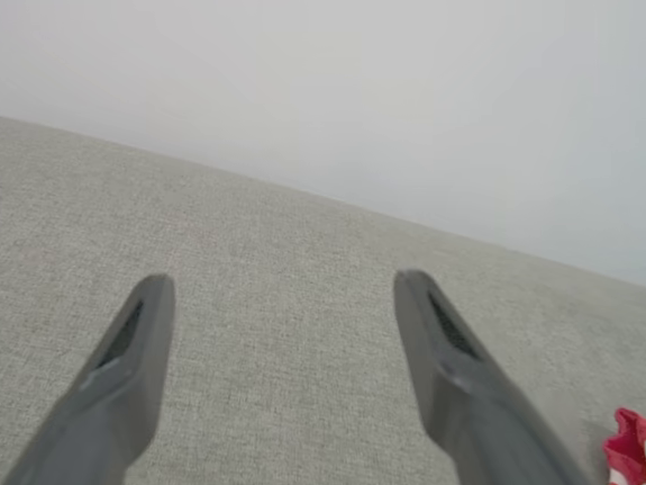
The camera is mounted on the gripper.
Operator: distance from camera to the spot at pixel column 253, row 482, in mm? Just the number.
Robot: 212
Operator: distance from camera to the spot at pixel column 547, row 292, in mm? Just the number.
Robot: 415
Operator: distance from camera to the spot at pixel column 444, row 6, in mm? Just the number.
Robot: 544
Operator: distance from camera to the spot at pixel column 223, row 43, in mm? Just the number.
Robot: 544
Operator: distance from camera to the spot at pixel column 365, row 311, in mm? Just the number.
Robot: 323
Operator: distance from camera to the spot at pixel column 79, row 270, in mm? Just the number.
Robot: 280
